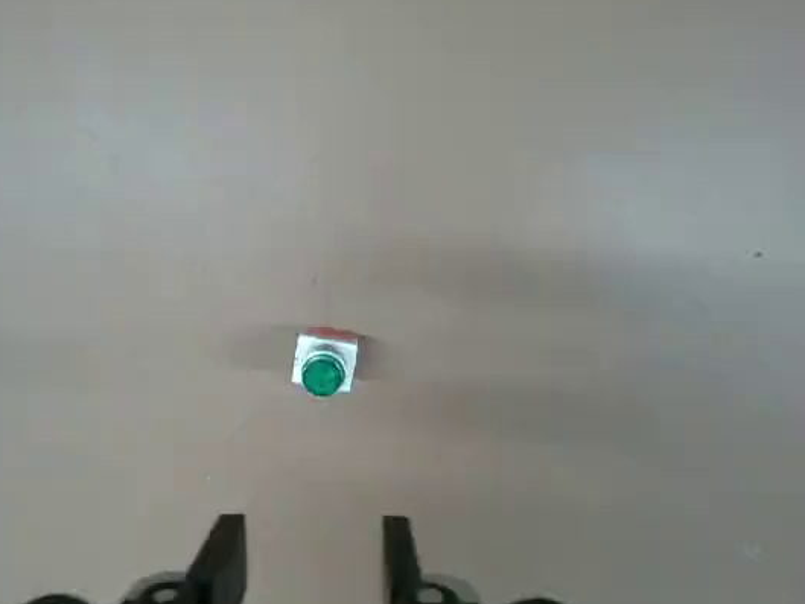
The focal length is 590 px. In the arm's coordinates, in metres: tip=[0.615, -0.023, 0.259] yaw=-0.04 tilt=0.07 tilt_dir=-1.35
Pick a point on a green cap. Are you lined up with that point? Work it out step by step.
Green cap: pixel (324, 371)
Where the gripper would land: (330, 380)
Gap right in the image ≈ -0.003 m
Gap up in the image ≈ 0.005 m
Image right, in the arm's axes = (cos(yaw), sin(yaw)) = (cos(-0.04), sin(-0.04)) = (0.999, -0.040)
Image up, in the arm's axes = (-sin(yaw), cos(yaw)) = (0.040, 0.999)
Move = gap right · image right + gap up · image up = -0.003 · (0.999, -0.040) + 0.005 · (0.040, 0.999) = (-0.003, 0.005) m
New position = tip + move = (0.615, -0.023) + (-0.003, 0.005) = (0.612, -0.018) m
Length of the move = √((-0.003)² + 0.005²) = 0.006 m
Lined up (within 0.02 m)? 0.006 < 0.02, so yes
